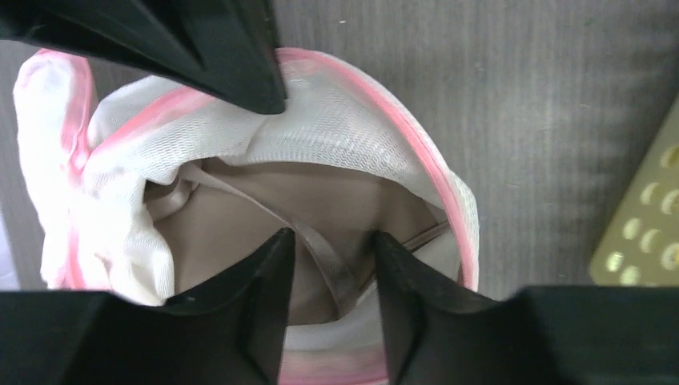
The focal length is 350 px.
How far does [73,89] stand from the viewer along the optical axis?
16.0 centimetres

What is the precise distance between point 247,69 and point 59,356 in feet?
0.32

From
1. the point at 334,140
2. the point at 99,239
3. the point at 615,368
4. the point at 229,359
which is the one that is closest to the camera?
the point at 615,368

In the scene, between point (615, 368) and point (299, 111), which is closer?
point (615, 368)

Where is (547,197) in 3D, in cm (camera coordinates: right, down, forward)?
(9.9, 0.1, 16.3)

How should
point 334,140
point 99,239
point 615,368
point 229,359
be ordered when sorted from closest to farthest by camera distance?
point 615,368
point 229,359
point 334,140
point 99,239

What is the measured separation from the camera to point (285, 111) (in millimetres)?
136

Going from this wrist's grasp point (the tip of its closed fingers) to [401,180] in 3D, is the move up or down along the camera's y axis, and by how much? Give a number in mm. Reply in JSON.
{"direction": "up", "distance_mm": 23}

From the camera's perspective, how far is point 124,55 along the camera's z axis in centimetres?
10.1

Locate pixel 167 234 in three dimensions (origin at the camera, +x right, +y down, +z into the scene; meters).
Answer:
(-0.084, 0.020, 0.169)

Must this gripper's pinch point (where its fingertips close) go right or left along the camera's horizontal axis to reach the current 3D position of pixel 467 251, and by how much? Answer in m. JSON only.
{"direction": "right", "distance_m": 0.049}

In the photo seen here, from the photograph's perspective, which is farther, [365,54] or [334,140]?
[365,54]

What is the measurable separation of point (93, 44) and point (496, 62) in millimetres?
156

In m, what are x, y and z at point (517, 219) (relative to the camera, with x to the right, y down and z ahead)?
(0.088, 0.012, 0.169)

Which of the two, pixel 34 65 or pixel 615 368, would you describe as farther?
pixel 34 65

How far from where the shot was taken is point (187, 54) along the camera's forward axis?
0.335 feet

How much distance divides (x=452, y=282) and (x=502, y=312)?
51 mm

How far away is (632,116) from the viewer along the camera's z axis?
146 mm

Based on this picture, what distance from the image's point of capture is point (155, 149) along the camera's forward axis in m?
0.14

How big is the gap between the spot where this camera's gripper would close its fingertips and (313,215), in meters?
0.02

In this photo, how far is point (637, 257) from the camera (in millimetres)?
122

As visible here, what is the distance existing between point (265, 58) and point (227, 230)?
0.09 m

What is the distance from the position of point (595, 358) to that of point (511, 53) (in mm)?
158

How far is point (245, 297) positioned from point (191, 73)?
0.07 metres

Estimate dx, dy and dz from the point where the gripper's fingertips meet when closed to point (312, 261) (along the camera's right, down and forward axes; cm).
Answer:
(-1.0, 1.3, 1.3)

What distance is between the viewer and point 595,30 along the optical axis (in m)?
0.14

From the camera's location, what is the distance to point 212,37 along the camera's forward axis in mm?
100
